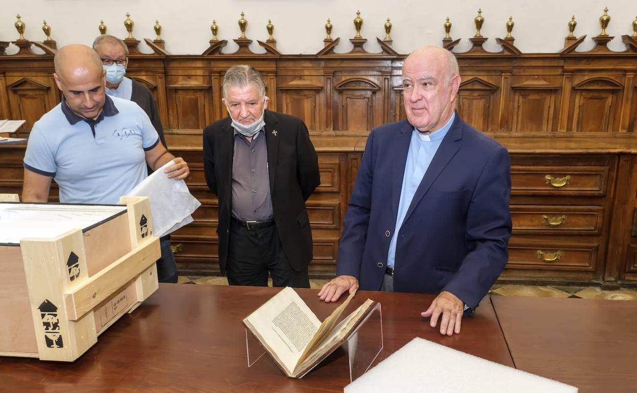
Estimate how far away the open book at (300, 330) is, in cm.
134.5
